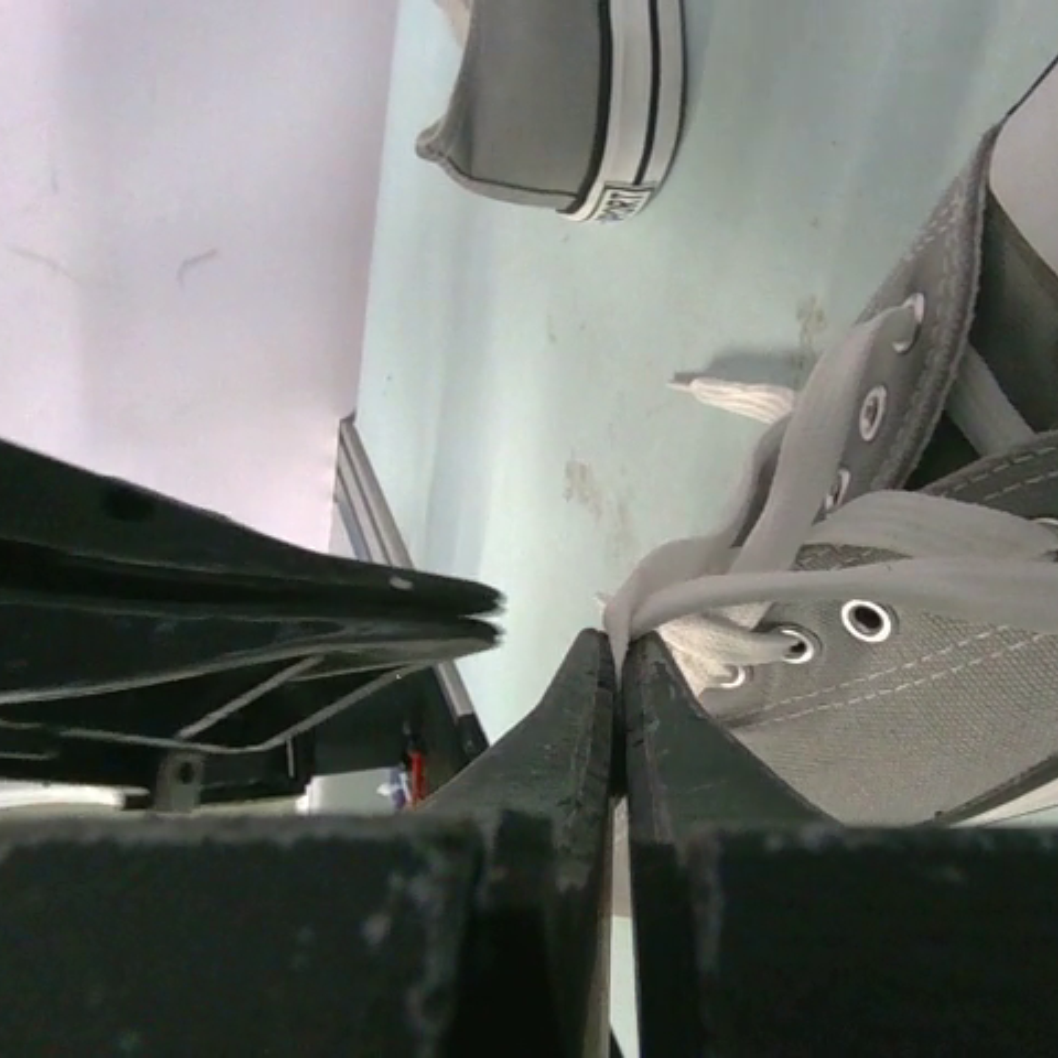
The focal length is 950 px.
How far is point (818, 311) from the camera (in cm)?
23.5
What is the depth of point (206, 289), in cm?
68.7
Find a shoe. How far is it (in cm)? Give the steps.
Position in the image: (554, 137)
Edges: (448, 111), (682, 111)
Span in pixels = 682 − 448 = 234 px
True span ≈ 7.0 cm
Depth = focal length × true span ÷ span in pixels = 950 × 7.0 ÷ 234 = 28.4 cm
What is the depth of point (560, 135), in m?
0.281
